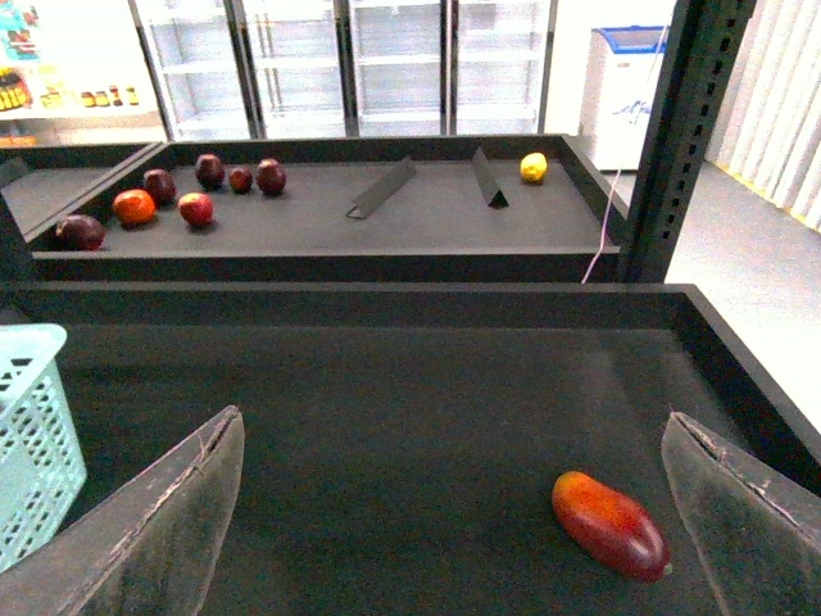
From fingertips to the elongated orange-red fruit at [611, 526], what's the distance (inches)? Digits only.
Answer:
17.5
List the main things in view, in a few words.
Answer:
Fruit, black bins, gripper jaws, pale green basket, coolers, shelved jars
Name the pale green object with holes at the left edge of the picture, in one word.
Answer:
Basket
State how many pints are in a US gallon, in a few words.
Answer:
Eight pints
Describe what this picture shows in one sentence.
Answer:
A gripper's two dark jaws reach over a black display bin holding an elongated orange-red fruit, with more fruit in another bin behind and empty glass-fronted coolers in the background of what looks like a store.
